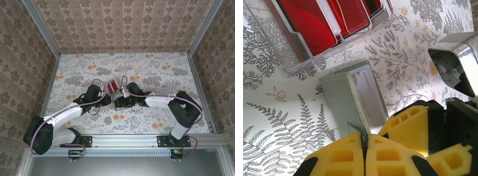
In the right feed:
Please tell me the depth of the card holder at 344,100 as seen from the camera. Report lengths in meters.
I'd say 0.120 m.
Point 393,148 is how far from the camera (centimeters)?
6.9 cm, roughly.
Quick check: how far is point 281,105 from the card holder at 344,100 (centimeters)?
About 7.1 cm.
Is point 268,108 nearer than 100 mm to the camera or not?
No.
